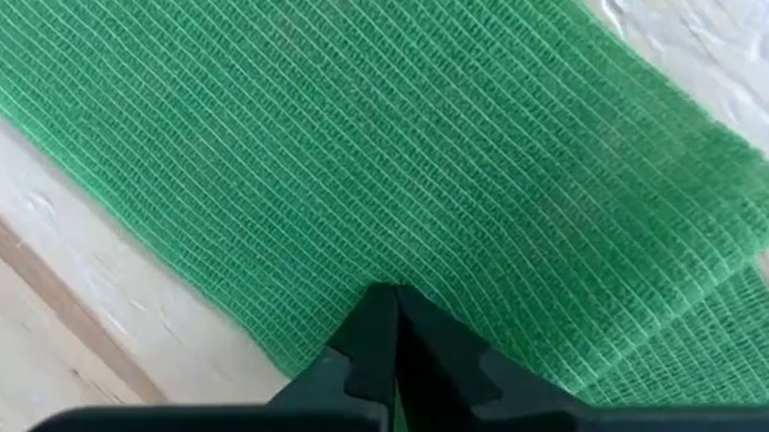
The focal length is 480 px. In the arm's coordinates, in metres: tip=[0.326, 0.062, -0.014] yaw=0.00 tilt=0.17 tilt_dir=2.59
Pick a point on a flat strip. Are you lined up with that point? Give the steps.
Flat strip: at (380, 222)
Where the gripper would land: (397, 305)
Error right in the picture ≈ -0.004 m
Error up in the picture ≈ 0.020 m
Picture right, in the arm's axes = (cos(yaw), sin(yaw)) = (cos(0.00), sin(0.00)) = (1.000, 0.000)
Picture up, in the arm's axes = (-sin(yaw), cos(yaw)) = (0.000, 1.000)
Move = error right * picture right + error up * picture up = -0.004 * (1.000, 0.000) + 0.020 * (0.000, 1.000) = (-0.004, 0.020) m
Goal = tip + move = (0.326, 0.062) + (-0.004, 0.020) = (0.322, 0.082) m
Length of the move = sqrt((-0.004)^2 + 0.020^2) = 0.02040 m
Lined up (within 0.02 m)? 0.02040 >= 0.02, so no
